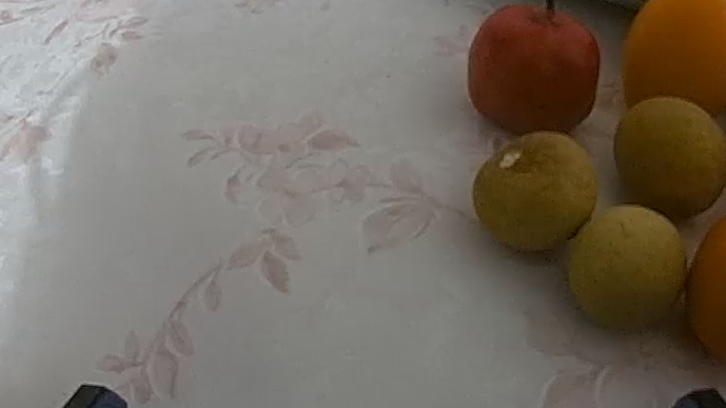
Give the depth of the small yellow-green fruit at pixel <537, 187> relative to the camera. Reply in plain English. The depth of the small yellow-green fruit at pixel <537, 187> is 0.12 metres.
